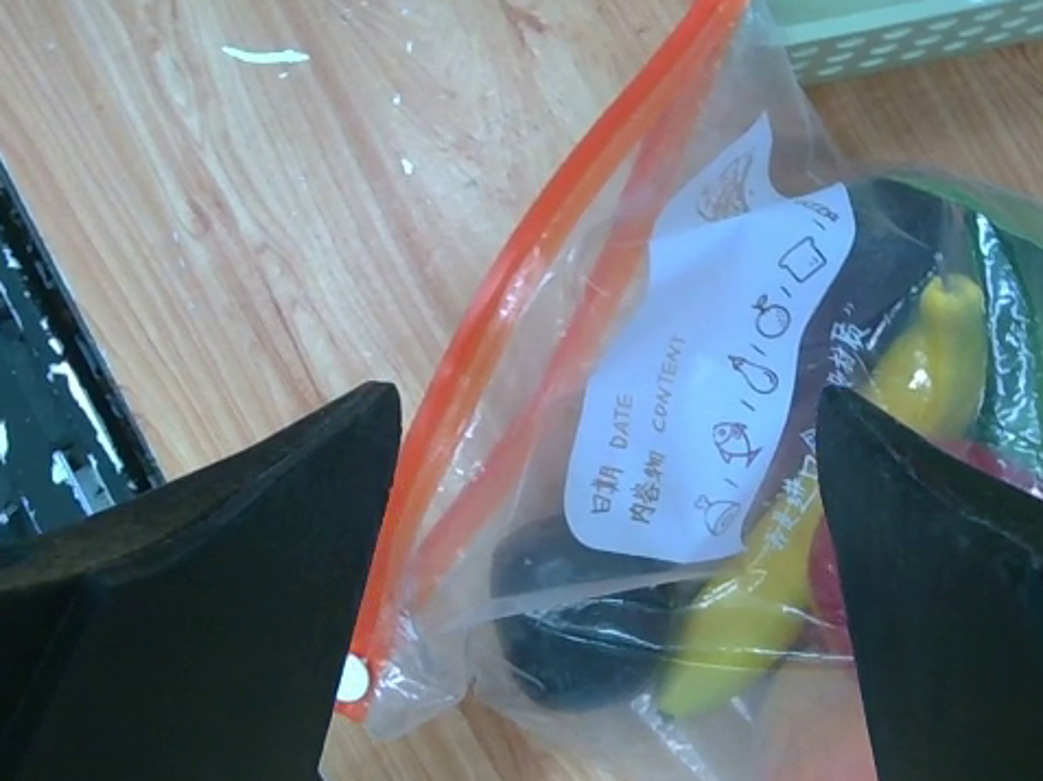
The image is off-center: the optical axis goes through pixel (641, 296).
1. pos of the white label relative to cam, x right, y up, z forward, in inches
(0.4, -1.0, 8.2)
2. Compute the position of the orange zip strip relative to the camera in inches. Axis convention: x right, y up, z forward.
(0.4, 2.1, 8.2)
